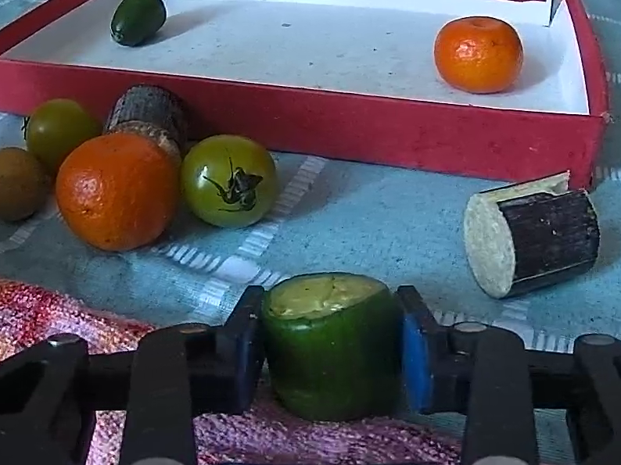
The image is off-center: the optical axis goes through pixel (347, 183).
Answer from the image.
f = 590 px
Assuming the axes x right, y down, z forward, what is the location of the cucumber stub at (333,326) in metres relative to the camera?
Answer:
(0.001, 0.036, 0.125)
